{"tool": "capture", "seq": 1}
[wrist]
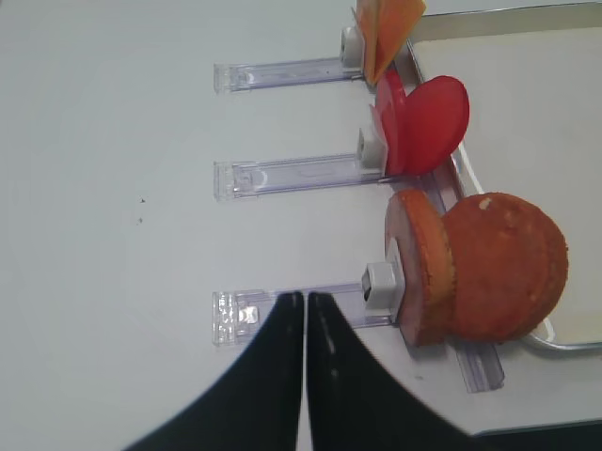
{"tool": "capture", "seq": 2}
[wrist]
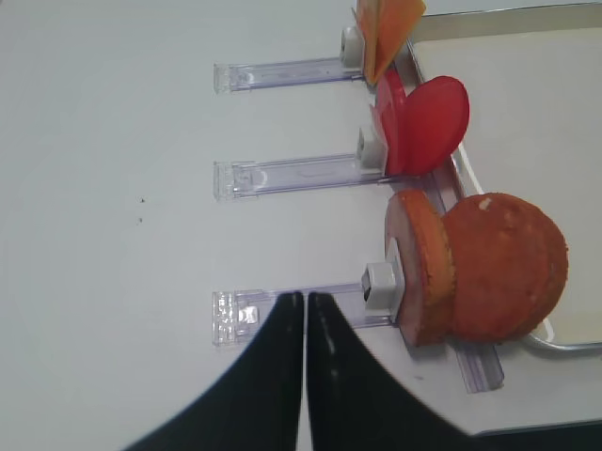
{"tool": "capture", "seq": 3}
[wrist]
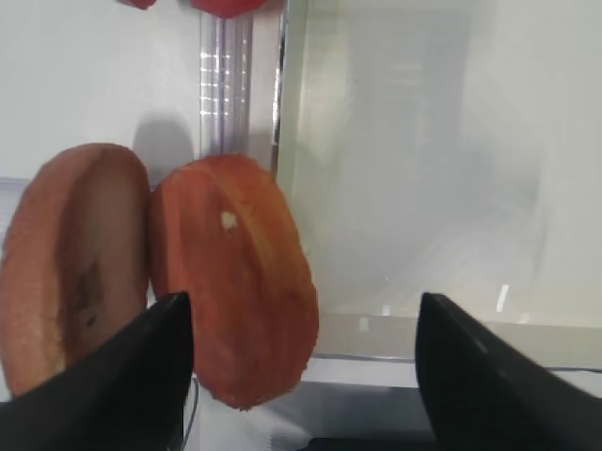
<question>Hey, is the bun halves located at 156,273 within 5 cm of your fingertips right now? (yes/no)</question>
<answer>No</answer>
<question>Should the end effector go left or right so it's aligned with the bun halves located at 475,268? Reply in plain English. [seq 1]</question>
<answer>For alignment with the bun halves located at 475,268, the direction of travel is right.</answer>
